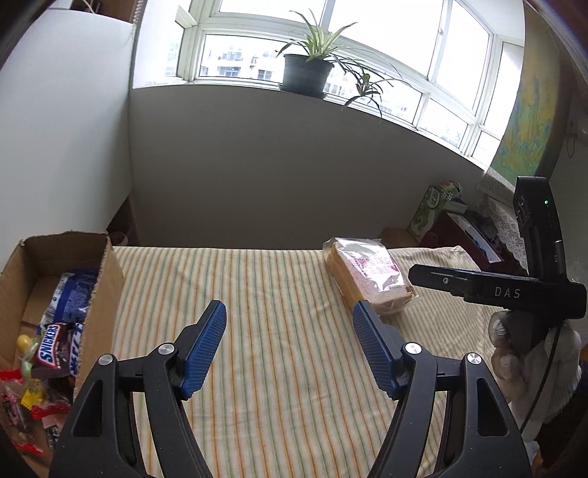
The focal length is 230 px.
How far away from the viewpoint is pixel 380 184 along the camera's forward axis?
0.758m

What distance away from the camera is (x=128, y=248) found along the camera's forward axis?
0.799 ft

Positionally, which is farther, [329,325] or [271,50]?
[271,50]

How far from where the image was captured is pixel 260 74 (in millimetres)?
1034

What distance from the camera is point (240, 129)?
1.815ft

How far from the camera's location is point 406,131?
631 mm

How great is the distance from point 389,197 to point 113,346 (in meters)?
0.903

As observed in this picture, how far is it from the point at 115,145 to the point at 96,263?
0.425 metres

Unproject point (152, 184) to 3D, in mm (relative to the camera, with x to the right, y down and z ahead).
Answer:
(-424, -186, 588)

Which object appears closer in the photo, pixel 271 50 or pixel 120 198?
pixel 120 198

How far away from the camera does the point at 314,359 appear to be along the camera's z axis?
19.7 centimetres

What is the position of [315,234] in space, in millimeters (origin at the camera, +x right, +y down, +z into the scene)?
(95, -38, 853)

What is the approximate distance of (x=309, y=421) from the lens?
0.149m

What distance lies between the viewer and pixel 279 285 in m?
0.259

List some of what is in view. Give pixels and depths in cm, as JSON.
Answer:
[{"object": "potted plant", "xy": [307, 70], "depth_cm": 47.9}, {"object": "cardboard box", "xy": [103, 279], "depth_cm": 14.6}]

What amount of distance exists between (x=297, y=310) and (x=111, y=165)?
0.563 metres

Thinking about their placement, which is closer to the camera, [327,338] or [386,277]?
[327,338]

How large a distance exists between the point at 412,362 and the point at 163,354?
0.299 feet
